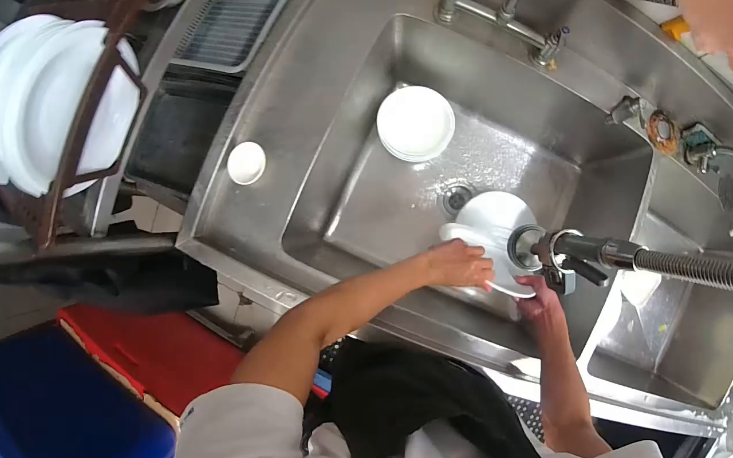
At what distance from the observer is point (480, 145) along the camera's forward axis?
3.149 feet

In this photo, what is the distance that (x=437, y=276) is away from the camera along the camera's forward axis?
554mm

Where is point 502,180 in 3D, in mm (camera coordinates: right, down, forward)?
(387, -142, 949)

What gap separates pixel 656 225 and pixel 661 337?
41.4 cm

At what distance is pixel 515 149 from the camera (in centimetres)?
93.7

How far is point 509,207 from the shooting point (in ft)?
2.84

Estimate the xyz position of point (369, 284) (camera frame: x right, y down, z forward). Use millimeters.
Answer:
(4, 77, 491)

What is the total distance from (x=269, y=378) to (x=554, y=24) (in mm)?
722

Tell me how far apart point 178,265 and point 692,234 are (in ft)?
4.98

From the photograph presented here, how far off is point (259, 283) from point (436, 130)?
551mm

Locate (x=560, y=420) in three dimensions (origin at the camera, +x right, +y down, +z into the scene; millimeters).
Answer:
(277, 286, 406)

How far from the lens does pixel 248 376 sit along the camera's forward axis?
0.967 feet

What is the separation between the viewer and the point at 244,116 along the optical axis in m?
0.61

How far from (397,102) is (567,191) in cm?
54.8

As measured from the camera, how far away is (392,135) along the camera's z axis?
2.790ft

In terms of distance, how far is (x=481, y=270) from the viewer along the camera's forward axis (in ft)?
1.89

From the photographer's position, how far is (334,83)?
61.9cm

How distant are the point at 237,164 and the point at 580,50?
68.9 centimetres
